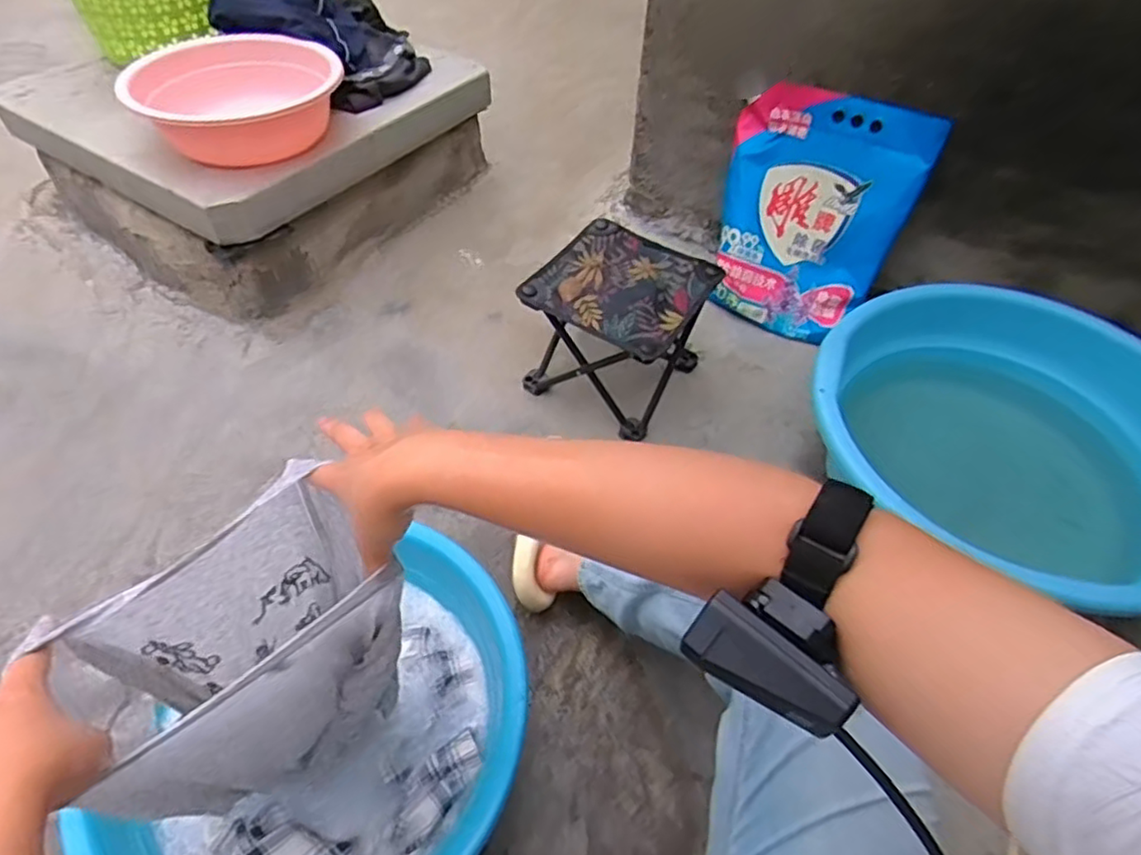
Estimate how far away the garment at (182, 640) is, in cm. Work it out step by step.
Opposite edges: (75, 804), (401, 597)
True span ~ 32.6 cm
Span in pixels = sqrt((401 - 75)**2 + (804 - 597)**2) = 386 px
Focal length ~ 650 px
Distance from the camera = focal length * true span / span in pixels = 650 * 32.6 / 386 = 54.9 cm
